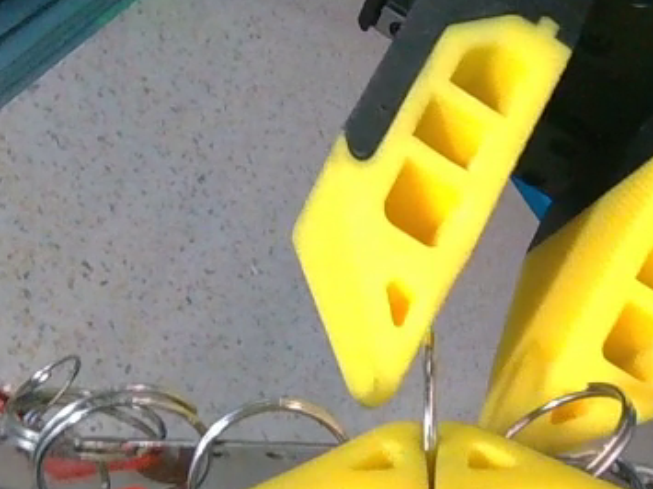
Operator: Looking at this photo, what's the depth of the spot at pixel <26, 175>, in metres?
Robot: 0.315 m
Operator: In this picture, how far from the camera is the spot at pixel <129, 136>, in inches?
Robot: 14.2 in
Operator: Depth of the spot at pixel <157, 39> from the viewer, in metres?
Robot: 0.396 m
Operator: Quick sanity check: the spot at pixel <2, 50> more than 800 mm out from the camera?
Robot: no
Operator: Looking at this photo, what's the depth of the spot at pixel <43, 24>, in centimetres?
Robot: 34.7 cm
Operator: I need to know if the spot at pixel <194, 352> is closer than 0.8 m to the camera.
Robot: yes
